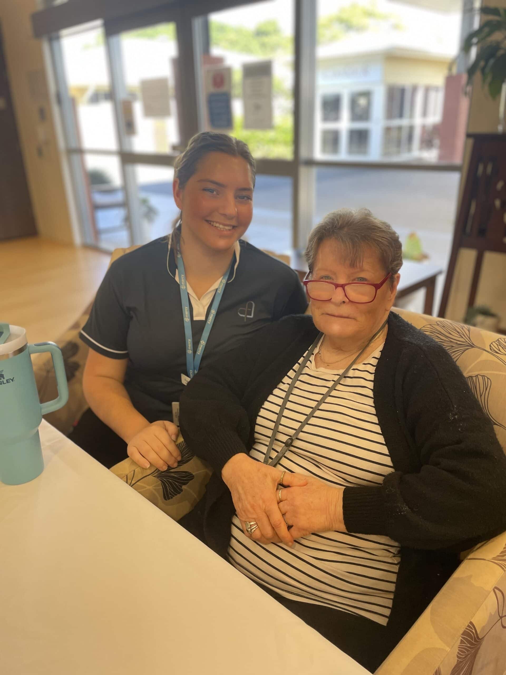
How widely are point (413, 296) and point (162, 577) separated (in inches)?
96.1

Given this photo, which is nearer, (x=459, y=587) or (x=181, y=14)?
(x=459, y=587)

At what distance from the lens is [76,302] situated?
439 cm

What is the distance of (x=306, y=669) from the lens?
61 centimetres

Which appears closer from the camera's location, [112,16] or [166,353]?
[166,353]

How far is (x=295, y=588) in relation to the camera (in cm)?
104

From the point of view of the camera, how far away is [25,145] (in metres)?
6.50

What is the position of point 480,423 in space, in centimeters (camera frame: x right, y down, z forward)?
(42, 16, 92)

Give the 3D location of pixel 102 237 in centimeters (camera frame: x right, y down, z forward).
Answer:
(-192, -127, 627)

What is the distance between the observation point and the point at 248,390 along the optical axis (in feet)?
4.07

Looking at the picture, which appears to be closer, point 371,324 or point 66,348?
point 371,324

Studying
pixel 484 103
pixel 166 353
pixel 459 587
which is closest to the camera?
pixel 459 587

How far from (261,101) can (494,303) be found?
2.22 meters

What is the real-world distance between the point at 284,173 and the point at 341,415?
3.07 meters

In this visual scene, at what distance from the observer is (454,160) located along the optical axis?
3035mm

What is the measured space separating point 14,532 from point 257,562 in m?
0.52

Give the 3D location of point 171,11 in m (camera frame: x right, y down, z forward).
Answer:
(-0.69, -2.75, 4.16)

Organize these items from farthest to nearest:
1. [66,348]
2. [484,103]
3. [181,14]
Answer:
[181,14] > [484,103] > [66,348]

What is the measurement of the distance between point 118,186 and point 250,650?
18.9ft

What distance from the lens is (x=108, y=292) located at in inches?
54.9

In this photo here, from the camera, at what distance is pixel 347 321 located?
1.06 metres

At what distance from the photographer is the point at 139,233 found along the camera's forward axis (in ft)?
18.0

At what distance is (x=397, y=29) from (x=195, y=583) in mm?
3461
